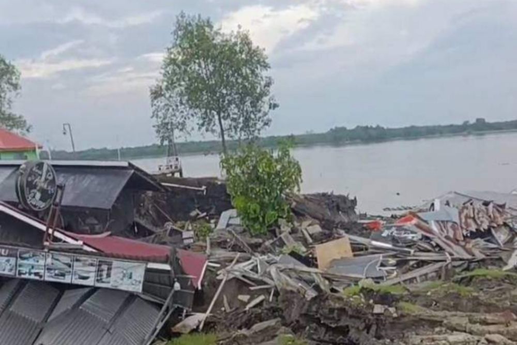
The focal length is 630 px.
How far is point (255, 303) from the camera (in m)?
10.234
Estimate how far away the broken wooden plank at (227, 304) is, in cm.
1028.9
